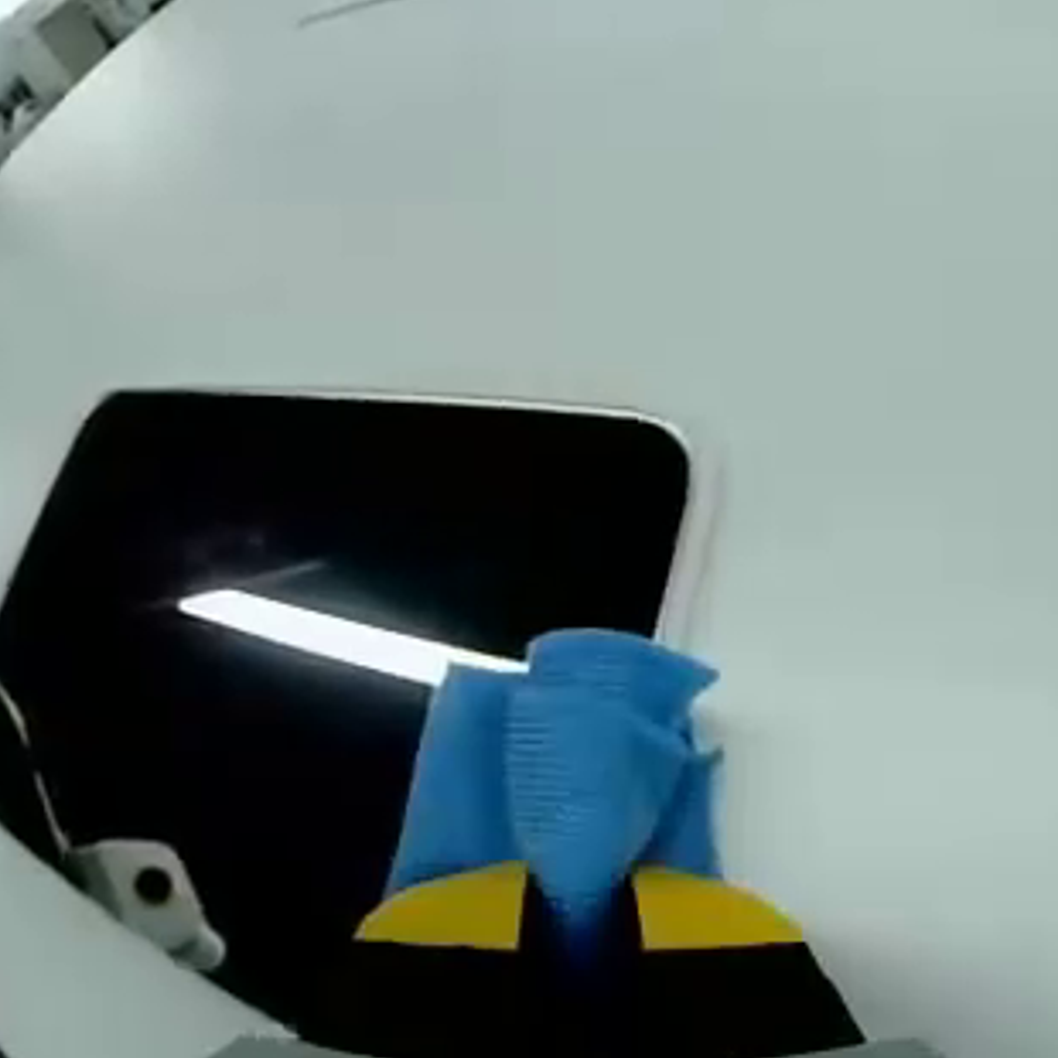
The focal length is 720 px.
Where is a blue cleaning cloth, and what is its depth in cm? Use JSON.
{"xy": [564, 762], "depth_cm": 10.8}
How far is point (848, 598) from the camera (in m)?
0.145
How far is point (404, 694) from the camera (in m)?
0.157
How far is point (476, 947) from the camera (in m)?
0.082
